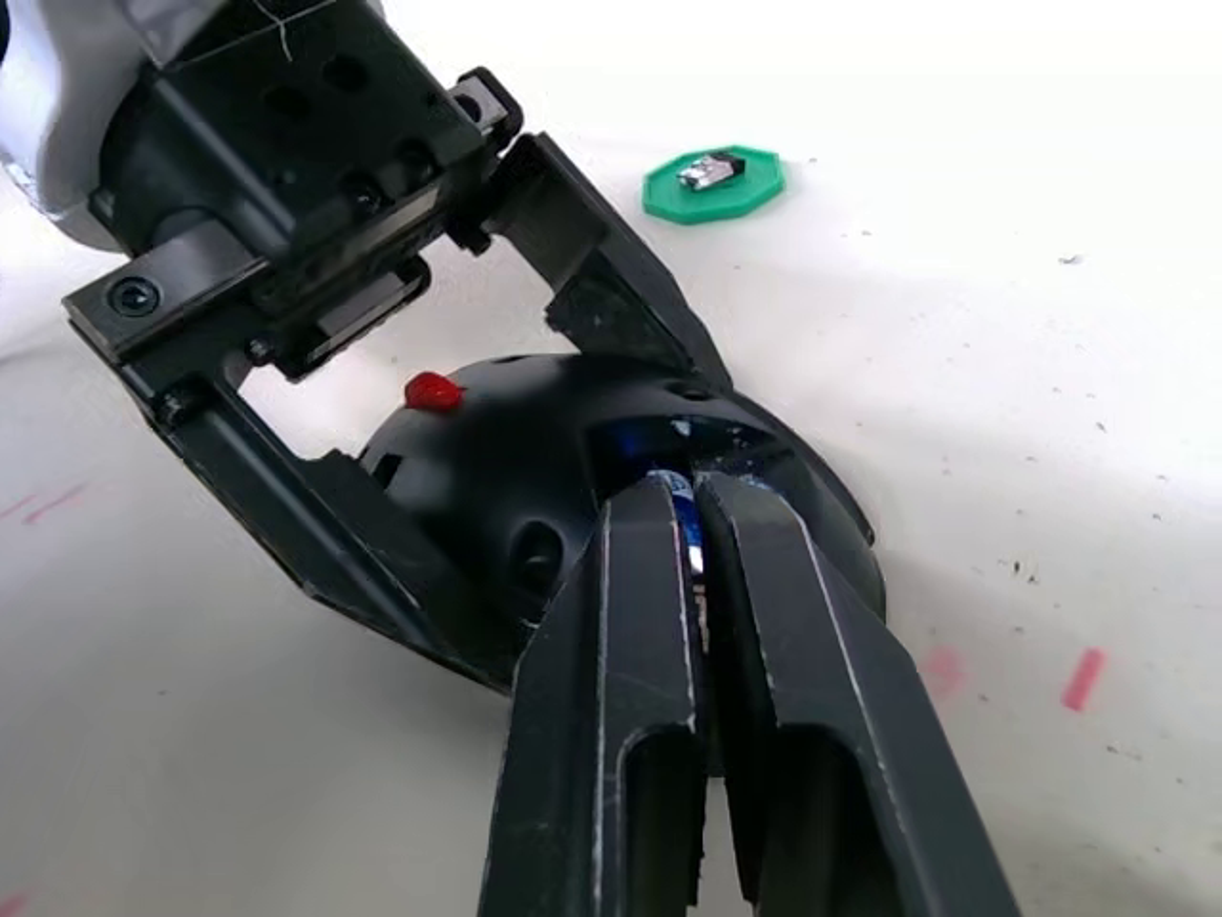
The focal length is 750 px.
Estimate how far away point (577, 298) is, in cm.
14.7
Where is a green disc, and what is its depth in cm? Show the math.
Pixel: (669, 199)
Endpoints: (644, 195), (783, 174)
Size in the image = √((783 - 644)² + (195 - 174)²) = 141 px
Actual size ≈ 4.4 cm
Distance = focal length × actual size / size in the image = 750 × 4.4 / 141 = 23.4 cm
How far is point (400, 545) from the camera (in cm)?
10.6
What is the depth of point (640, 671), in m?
0.060
